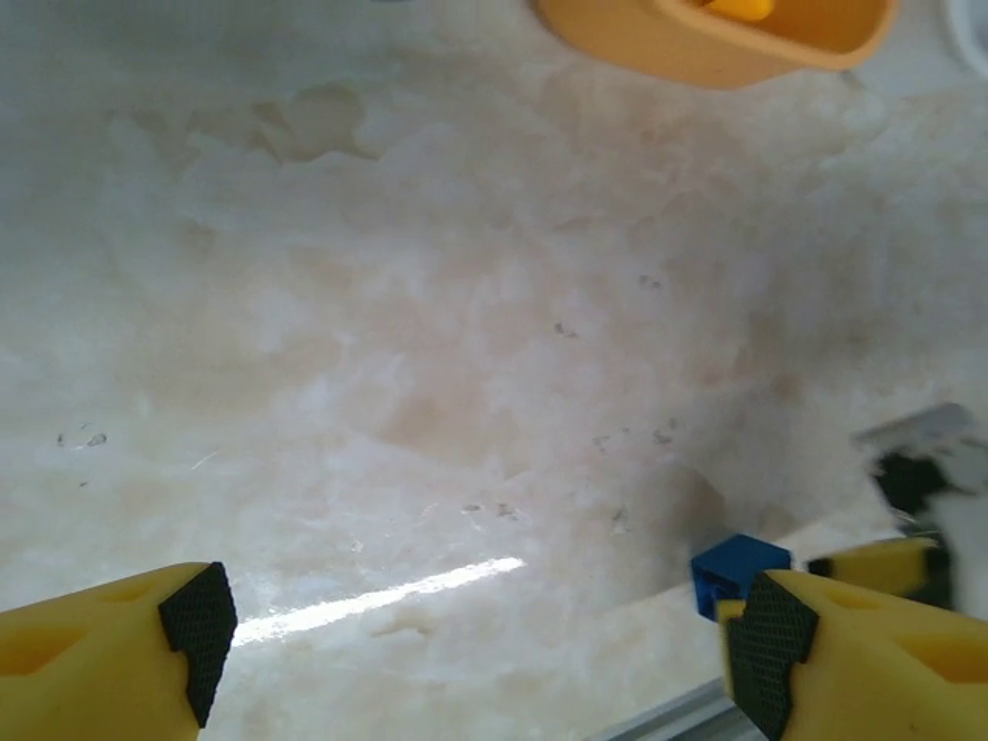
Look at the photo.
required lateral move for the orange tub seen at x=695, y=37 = right
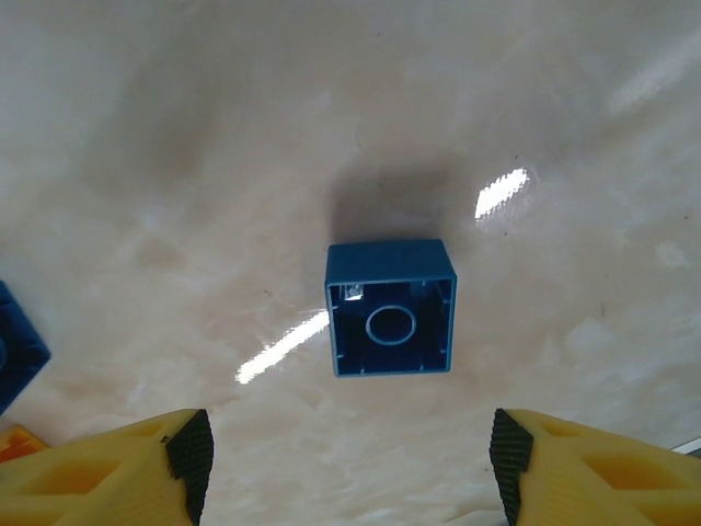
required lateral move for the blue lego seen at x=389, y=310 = right
